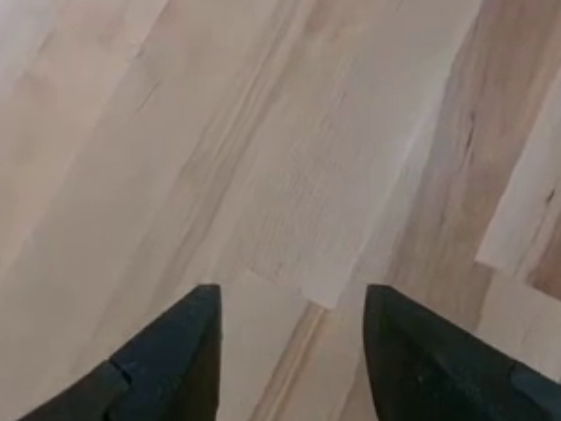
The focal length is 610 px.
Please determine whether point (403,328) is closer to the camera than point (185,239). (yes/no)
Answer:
yes
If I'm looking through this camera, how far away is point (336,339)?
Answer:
about 258 mm
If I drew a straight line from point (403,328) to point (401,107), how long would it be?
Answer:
about 204 mm
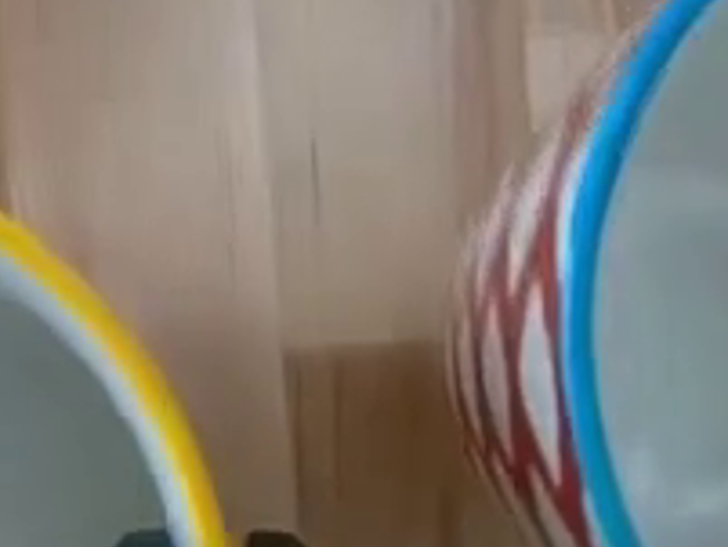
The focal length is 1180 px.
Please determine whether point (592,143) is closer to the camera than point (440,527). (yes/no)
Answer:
yes
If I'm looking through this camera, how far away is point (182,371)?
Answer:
about 197 mm
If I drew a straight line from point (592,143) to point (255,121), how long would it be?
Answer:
about 111 mm
